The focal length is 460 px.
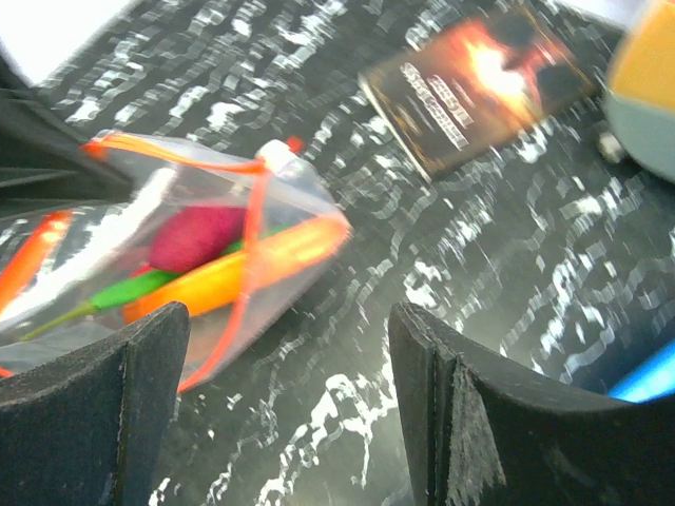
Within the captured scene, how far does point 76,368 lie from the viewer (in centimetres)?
8.5

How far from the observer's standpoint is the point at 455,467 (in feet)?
0.285

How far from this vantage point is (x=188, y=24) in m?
0.603

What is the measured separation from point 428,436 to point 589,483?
0.174 ft

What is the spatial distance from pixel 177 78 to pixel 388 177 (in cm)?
30.6

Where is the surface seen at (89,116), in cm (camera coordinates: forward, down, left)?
(56.4, -17.4, 31.6)

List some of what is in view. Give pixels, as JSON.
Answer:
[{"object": "green stick", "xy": [118, 290]}, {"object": "orange slice", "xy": [234, 276]}]

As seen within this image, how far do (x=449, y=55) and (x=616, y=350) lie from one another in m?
0.341

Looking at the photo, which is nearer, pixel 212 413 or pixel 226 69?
pixel 212 413

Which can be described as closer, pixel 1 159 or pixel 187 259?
pixel 1 159

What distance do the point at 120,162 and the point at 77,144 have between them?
0.023 metres

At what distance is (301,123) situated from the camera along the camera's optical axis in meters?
0.520

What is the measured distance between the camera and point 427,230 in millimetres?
454

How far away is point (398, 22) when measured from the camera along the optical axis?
55.9 cm

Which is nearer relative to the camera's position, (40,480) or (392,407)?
(40,480)

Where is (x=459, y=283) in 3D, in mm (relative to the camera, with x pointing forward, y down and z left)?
(431, 28, -112)

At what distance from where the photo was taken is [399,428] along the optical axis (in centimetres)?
38.9

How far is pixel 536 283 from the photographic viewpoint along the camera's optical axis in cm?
42.3
